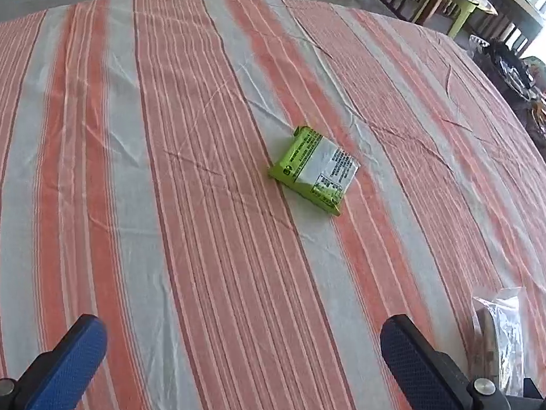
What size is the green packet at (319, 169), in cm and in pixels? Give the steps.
Actual size ≈ 4.9 cm
Endpoints: (287, 150), (347, 187)
Size in pixels = √((347 - 287)² + (187 - 150)²) = 70 px
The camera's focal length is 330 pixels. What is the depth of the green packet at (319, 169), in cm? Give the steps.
Distance from the camera = focal length · actual size / size in pixels = 330 · 4.9 / 70 = 23.1 cm
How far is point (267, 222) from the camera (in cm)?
20.6
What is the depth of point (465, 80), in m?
0.389
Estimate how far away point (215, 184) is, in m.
0.210
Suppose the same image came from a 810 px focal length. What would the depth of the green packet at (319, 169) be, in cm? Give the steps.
Distance from the camera = focal length · actual size / size in pixels = 810 · 4.9 / 70 = 56.7 cm
